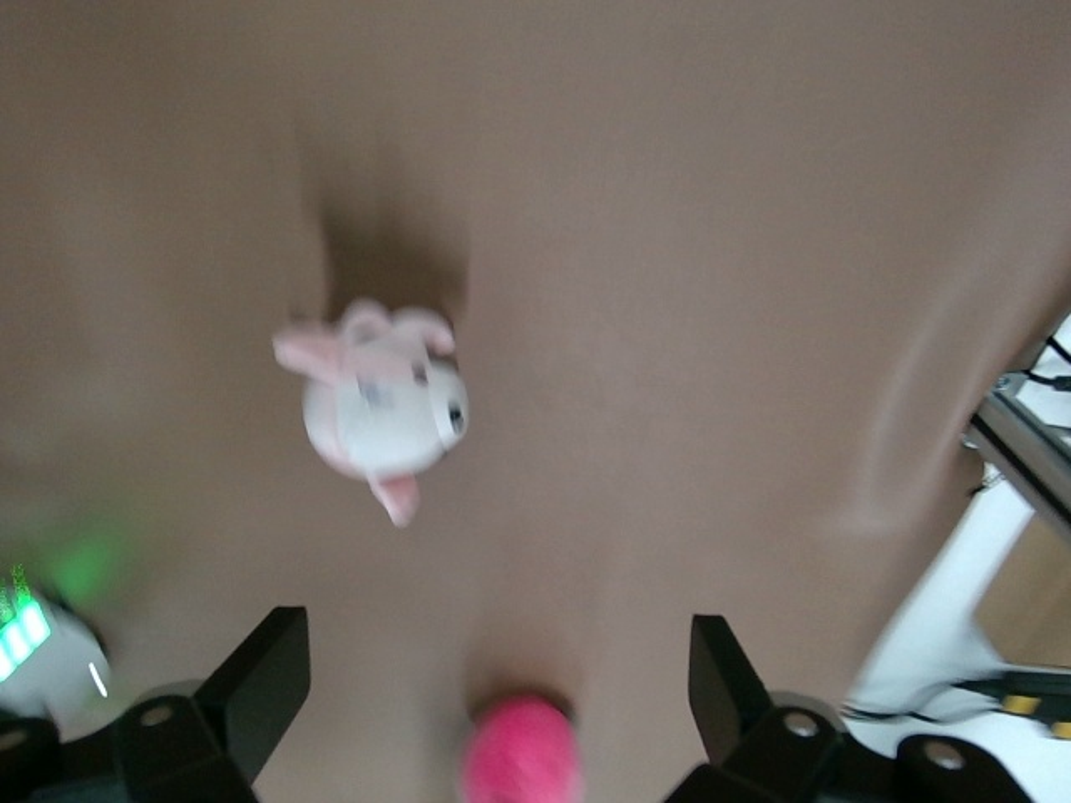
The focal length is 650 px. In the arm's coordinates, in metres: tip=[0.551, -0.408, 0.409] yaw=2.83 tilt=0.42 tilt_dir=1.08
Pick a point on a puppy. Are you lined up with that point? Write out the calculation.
Puppy: at (377, 402)
Where the gripper would land: (562, 243)
Offset right in the picture ≈ -0.126 m
Offset up in the picture ≈ -0.081 m
Picture right, in the arm's axes = (cos(yaw), sin(yaw)) = (cos(2.83), sin(2.83)) = (-0.952, 0.307)
Picture up, in the arm's axes = (-sin(yaw), cos(yaw)) = (-0.307, -0.952)
Move = offset right × picture right + offset up × picture up = -0.126 × (-0.952, 0.307) + (-0.081) × (-0.307, -0.952) = (0.145, 0.038) m
New position = tip + move = (0.551, -0.408) + (0.145, 0.038) = (0.696, -0.370) m
Distance to move = √(0.145² + 0.038²) = 0.150 m
Lined up (within 0.02 m)? 0.150 ≥ 0.02, so no
